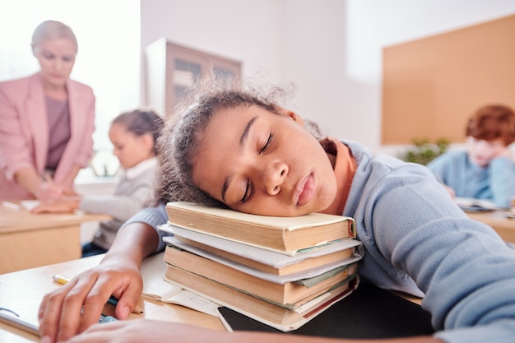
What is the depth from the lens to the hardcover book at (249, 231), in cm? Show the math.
Edge pixels: (168, 220), (355, 237)
True span across the line of sight: about 23.2 cm
Apparent span = sqrt((355 - 168)^2 + (237 - 220)^2) = 188 px
Focal length: about 340 px
Distance from the camera = focal length * true span / apparent span = 340 * 23.2 / 188 = 42.0 cm
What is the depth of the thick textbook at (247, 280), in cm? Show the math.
Edge pixels: (164, 255), (355, 272)
True span across the line of sight: about 23.4 cm
Apparent span = sqrt((355 - 164)^2 + (272 - 255)^2) = 192 px
Distance from the camera = focal length * true span / apparent span = 340 * 23.4 / 192 = 41.4 cm
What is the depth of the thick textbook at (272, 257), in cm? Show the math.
Edge pixels: (159, 229), (361, 244)
True span across the line of sight: about 24.4 cm
Apparent span = sqrt((361 - 159)^2 + (244 - 229)^2) = 203 px
Distance from the camera = focal length * true span / apparent span = 340 * 24.4 / 203 = 40.9 cm
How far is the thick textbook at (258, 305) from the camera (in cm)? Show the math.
Edge pixels: (164, 278), (356, 288)
True span across the line of sight: about 23.7 cm
Apparent span = sqrt((356 - 164)^2 + (288 - 278)^2) = 192 px
Distance from the camera = focal length * true span / apparent span = 340 * 23.7 / 192 = 42.0 cm
